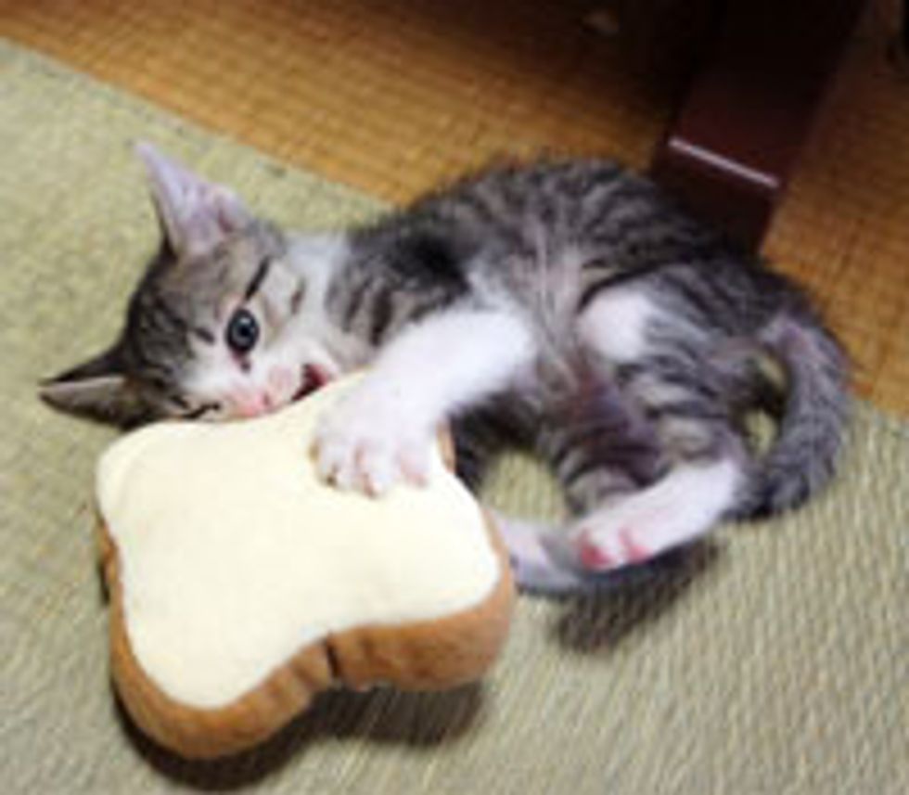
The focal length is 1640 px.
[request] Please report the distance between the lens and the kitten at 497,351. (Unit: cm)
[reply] About 49.4cm.
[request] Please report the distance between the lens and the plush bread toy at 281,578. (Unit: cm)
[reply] About 41.5cm.
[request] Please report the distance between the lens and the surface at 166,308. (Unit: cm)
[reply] About 50.8cm.
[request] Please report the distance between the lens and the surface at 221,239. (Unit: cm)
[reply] About 52.2cm.
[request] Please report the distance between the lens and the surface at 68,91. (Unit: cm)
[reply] About 62.1cm.
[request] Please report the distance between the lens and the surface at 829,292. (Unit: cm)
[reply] About 58.3cm.
